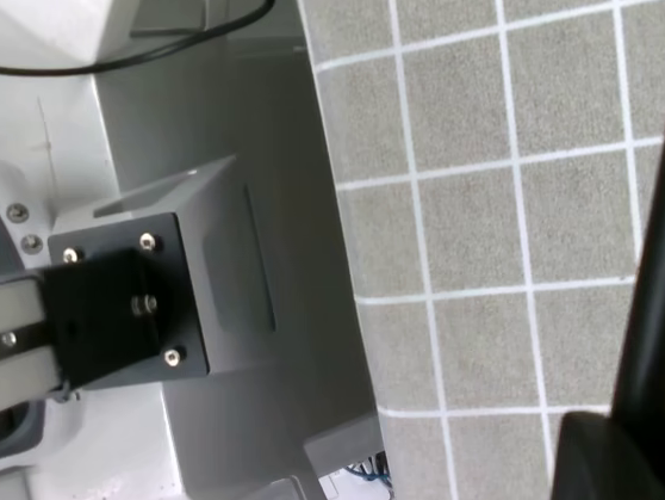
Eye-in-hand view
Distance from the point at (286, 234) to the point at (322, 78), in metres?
0.265

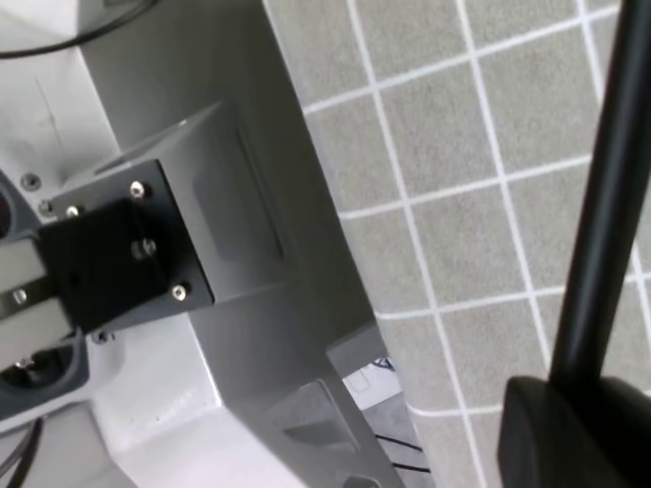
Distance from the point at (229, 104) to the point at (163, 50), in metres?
0.063

